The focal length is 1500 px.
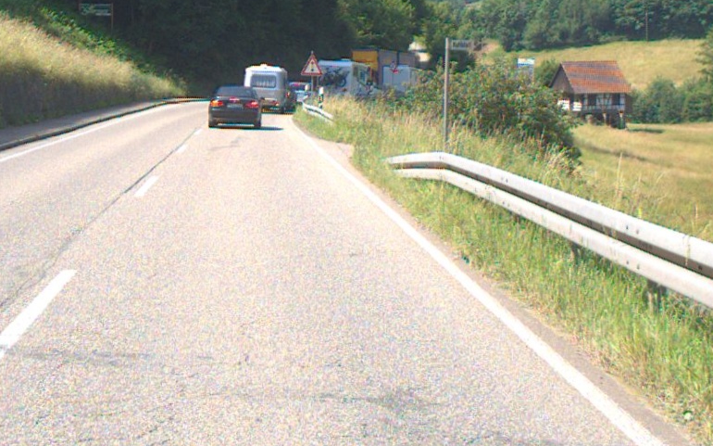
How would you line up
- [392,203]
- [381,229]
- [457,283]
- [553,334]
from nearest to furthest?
[553,334] < [457,283] < [381,229] < [392,203]

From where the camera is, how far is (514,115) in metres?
49.1

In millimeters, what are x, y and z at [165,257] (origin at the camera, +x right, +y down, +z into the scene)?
(-1708, 297, 13338)

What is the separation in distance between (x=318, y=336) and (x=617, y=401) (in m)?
2.23

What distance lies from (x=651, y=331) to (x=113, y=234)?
7708 millimetres

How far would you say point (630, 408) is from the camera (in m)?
7.69

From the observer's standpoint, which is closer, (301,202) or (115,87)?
(301,202)

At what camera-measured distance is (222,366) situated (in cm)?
825

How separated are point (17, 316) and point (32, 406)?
276 centimetres

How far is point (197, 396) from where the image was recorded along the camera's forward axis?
7.50 meters

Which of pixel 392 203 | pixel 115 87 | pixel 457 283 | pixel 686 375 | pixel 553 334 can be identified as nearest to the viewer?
pixel 686 375

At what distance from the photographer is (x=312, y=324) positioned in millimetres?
9812

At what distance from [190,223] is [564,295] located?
22.1 ft

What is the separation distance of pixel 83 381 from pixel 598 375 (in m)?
2.78

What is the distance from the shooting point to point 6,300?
1039 centimetres

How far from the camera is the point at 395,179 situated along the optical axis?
2141 cm

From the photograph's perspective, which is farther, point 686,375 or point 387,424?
point 686,375

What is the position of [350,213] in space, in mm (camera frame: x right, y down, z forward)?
(-81, -106, 17983)

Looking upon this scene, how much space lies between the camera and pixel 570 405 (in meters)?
7.59

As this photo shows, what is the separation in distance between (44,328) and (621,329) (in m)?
3.49

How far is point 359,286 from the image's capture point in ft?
38.1

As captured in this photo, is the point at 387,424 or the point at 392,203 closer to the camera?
the point at 387,424

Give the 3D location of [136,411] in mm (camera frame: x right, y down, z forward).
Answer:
(-1044, 849, 7117)
